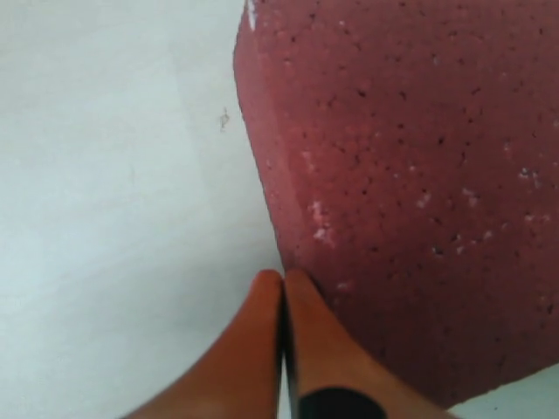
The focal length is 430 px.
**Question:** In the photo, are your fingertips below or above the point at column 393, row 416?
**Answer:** above

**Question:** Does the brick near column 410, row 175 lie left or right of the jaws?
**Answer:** right

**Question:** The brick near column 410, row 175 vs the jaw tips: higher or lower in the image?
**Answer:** higher

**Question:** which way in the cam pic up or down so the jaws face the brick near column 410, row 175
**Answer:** up

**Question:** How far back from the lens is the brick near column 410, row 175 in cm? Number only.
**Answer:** 11.1

